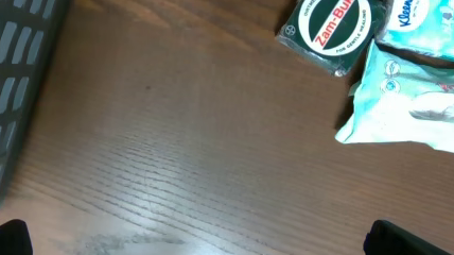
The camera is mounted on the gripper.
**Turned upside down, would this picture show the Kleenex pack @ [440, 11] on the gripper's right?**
No

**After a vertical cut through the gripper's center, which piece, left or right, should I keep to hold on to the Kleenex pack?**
Right

